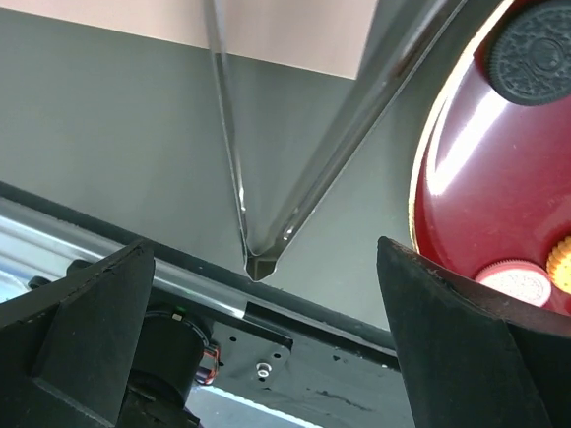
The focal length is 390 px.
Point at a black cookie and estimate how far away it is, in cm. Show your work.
Pixel: (537, 50)
Opposite edges: (527, 4), (527, 105)
Span in pixels = 105 − 4 = 101 px
Real span ≈ 4.4 cm
Distance = focal length × real span ÷ span in pixels = 390 × 4.4 ÷ 101 = 17.0 cm
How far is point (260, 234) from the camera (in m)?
0.27
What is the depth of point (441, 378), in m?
0.10
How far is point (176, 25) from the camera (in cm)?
18.8
